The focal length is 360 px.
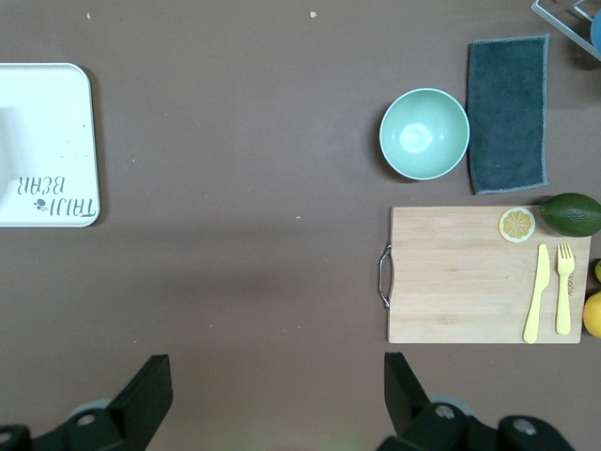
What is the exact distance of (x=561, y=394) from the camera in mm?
643

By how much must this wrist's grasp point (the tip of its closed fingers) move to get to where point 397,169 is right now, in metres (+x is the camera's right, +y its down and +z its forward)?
(0.154, -0.146, 0.385)

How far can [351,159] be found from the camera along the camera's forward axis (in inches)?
23.47

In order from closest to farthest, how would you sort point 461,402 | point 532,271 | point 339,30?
point 339,30, point 532,271, point 461,402

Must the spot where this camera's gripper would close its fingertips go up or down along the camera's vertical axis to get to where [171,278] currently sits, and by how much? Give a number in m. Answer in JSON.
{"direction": "down", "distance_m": 0.030}

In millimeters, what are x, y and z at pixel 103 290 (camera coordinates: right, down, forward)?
(-352, 113, 639)

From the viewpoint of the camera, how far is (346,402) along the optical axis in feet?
2.160

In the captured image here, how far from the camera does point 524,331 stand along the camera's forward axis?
618mm

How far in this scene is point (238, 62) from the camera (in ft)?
1.898

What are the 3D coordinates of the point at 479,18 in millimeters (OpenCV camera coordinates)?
(275, -325, 560)

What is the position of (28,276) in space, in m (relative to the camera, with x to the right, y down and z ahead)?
(-0.486, 0.088, 0.639)

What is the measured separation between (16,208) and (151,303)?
11.03 inches

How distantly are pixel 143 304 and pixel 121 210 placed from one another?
0.169 meters

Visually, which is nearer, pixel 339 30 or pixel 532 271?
pixel 339 30

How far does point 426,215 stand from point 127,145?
51.0 centimetres

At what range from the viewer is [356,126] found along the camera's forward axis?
23.17 inches

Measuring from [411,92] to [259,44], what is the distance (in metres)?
0.250

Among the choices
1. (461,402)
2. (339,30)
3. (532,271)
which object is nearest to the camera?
(339,30)

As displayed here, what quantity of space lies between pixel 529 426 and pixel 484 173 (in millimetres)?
568

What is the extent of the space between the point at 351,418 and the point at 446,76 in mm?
613

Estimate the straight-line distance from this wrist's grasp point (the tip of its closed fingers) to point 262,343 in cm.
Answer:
50.8

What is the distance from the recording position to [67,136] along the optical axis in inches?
23.60

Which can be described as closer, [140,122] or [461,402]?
[140,122]

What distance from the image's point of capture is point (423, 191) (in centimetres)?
60.1

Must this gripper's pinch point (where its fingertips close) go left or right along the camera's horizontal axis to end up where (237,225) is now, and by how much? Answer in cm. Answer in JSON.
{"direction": "left", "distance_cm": 10.0}

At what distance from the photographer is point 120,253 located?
628mm
